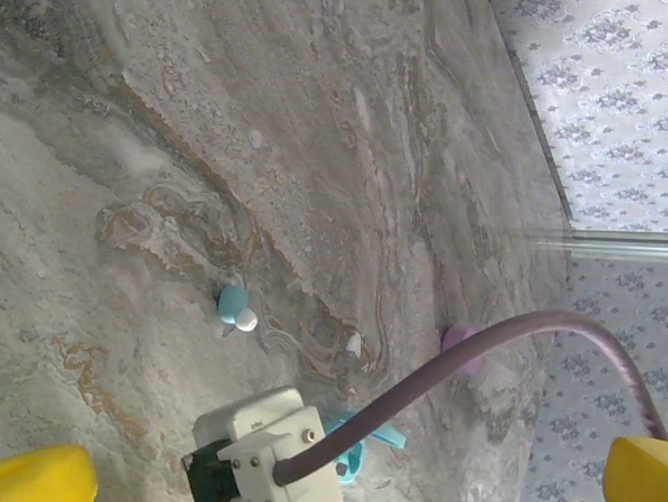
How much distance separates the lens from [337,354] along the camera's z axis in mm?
383

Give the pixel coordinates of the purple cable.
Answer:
(488,347)

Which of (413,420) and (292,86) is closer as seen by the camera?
(292,86)

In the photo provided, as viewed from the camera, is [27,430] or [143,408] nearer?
[27,430]

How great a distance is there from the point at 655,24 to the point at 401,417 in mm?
512

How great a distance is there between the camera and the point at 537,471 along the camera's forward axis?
0.859 metres

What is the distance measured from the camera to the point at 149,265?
25.3cm

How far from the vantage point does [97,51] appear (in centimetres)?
22.8

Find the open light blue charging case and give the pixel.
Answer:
(356,457)

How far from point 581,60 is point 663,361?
20.85 inches

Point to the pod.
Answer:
[457, 338]

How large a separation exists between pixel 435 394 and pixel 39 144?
1.410ft

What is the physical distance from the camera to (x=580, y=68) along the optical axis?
656 mm

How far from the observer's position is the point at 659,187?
0.810m

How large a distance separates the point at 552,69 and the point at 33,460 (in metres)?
0.730

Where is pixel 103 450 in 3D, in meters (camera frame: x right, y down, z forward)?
(-0.110, 0.095, 0.238)

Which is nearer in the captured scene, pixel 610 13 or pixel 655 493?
pixel 655 493

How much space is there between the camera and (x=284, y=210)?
0.328 m

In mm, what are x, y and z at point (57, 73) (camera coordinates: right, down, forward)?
(-115, -74, 216)

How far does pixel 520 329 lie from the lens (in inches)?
6.19
